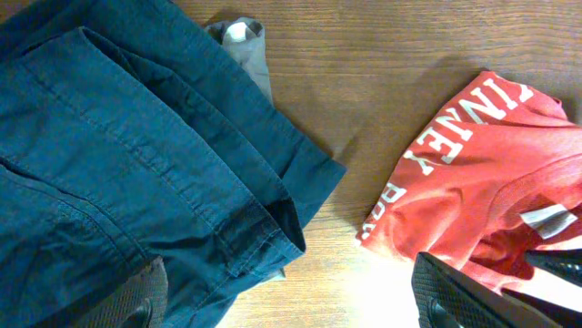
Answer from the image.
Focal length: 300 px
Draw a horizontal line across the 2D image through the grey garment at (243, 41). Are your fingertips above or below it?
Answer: below
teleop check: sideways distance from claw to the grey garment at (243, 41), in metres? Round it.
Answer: 0.04 left
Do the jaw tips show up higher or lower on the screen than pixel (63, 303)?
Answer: higher
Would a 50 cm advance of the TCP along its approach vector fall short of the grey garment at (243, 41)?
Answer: nope
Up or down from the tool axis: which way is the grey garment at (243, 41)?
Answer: up
